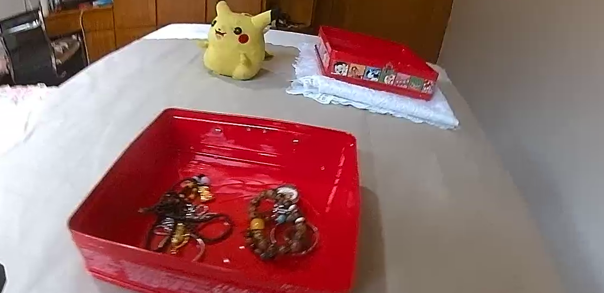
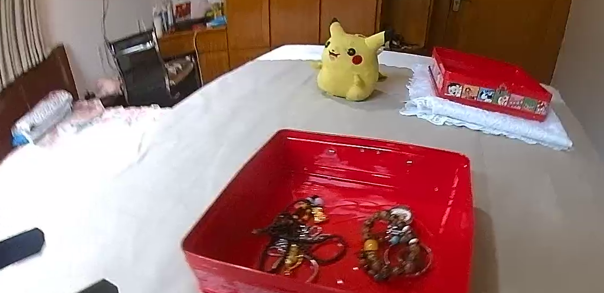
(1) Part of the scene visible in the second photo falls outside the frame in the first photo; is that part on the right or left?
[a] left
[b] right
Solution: a
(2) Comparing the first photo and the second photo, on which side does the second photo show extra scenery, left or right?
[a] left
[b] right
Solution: a
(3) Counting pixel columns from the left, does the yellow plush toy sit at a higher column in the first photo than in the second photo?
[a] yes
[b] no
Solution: b
